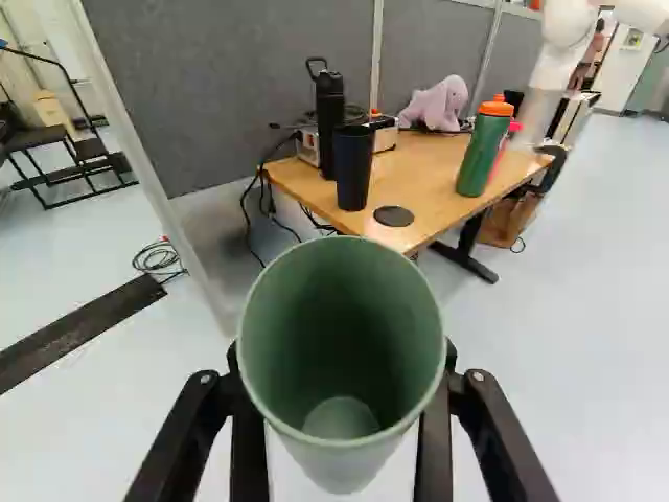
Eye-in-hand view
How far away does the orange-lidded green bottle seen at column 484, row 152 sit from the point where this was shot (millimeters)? 558
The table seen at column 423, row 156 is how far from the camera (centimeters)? 86.3
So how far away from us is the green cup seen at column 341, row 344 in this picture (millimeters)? 185
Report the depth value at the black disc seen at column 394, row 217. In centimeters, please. 55.5
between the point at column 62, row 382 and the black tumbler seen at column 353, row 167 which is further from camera point at column 62, row 382
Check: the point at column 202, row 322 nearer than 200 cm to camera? yes
